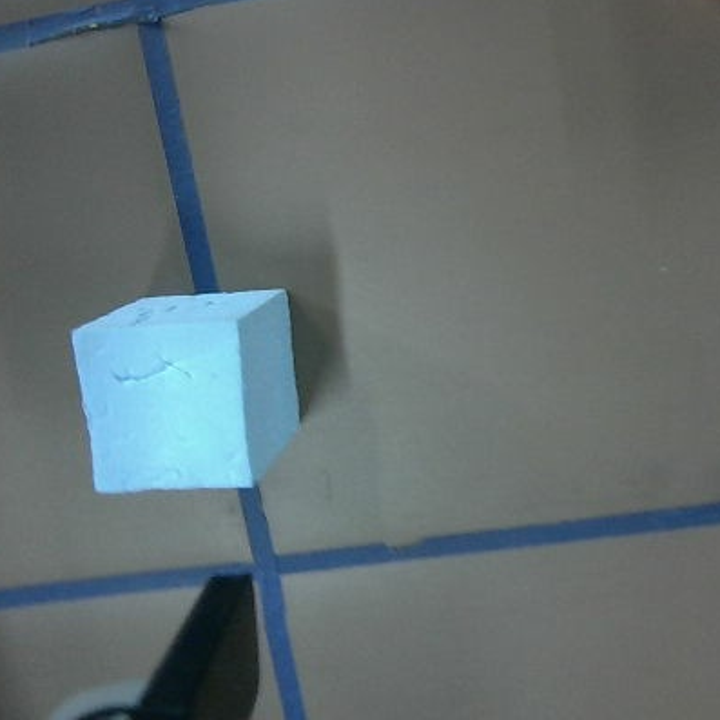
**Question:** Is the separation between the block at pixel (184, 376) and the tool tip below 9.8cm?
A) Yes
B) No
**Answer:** B)

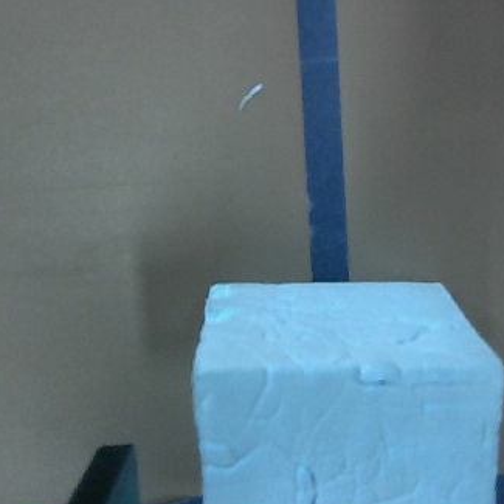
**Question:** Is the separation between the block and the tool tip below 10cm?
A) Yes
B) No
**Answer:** A)

